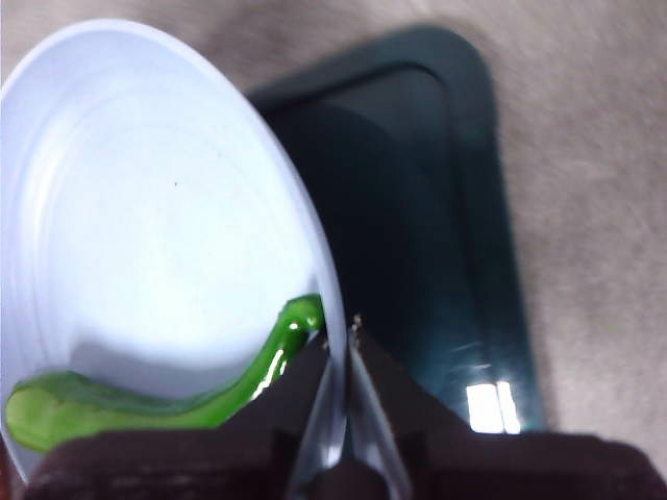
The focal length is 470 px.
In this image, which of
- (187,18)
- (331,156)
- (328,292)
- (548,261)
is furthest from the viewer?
(187,18)

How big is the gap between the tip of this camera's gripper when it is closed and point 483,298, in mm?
47

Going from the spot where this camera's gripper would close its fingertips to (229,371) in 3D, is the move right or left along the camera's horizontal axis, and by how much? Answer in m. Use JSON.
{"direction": "left", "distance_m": 0.040}

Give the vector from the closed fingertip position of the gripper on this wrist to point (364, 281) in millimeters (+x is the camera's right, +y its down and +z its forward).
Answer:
(8, -14, 33)

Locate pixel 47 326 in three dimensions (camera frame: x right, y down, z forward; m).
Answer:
(-0.131, 0.035, 0.209)

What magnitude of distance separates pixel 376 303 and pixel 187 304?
0.236ft

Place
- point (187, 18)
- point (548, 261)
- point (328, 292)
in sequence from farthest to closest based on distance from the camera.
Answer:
point (187, 18) > point (548, 261) > point (328, 292)

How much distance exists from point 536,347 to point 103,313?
0.170 metres

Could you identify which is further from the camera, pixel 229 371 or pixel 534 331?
pixel 229 371

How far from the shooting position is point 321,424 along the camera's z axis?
10.0 cm

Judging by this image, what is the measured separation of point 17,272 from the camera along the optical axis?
20.7cm

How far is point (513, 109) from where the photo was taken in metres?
0.143

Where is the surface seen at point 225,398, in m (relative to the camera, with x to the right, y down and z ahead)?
(-0.037, 0.049, 0.152)

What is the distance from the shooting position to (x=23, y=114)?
179 millimetres

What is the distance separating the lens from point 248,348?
166 mm

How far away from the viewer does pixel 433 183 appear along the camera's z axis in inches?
6.00

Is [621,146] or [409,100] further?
[409,100]

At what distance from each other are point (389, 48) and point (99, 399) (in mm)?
167

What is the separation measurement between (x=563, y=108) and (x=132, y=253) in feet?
0.532

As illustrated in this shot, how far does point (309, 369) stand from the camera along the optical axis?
4.04 inches

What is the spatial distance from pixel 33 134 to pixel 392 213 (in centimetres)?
14.5

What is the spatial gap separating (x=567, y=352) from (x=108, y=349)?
176mm

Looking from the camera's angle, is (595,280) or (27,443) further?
(27,443)

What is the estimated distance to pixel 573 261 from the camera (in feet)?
0.452

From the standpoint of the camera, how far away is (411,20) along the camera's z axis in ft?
0.508

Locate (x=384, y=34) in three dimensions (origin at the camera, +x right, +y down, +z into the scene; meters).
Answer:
(0.014, -0.072, 0.158)

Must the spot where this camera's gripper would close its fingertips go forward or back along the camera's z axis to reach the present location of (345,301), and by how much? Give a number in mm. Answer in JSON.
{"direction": "forward", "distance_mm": 37}
